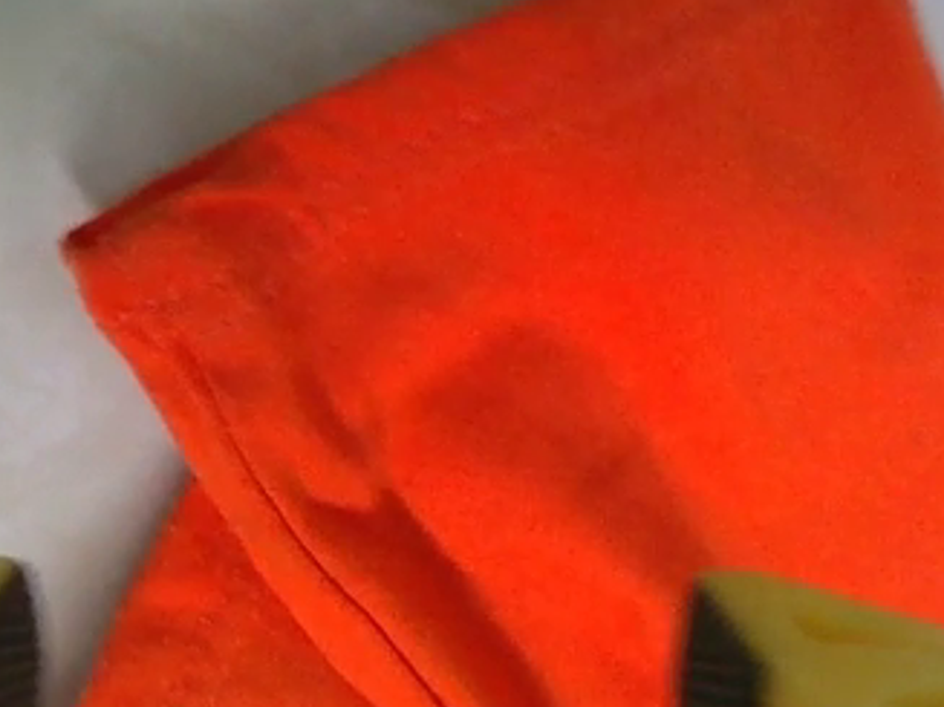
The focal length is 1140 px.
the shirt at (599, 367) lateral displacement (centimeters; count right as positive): +3.4
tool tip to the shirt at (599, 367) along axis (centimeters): 6.6
